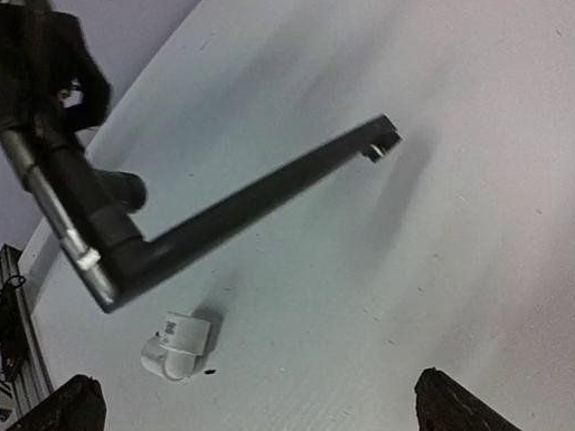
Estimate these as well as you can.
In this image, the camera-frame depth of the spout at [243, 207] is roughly 143 mm.
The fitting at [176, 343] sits 281 mm from the camera.
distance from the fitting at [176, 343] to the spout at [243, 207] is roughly 187 mm
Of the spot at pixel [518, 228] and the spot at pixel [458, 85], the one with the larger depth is the spot at pixel [458, 85].
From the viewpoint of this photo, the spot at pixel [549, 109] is 237 mm away.
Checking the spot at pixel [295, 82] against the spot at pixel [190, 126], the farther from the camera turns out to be the spot at pixel [190, 126].
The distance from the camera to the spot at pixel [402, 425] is 206 mm.
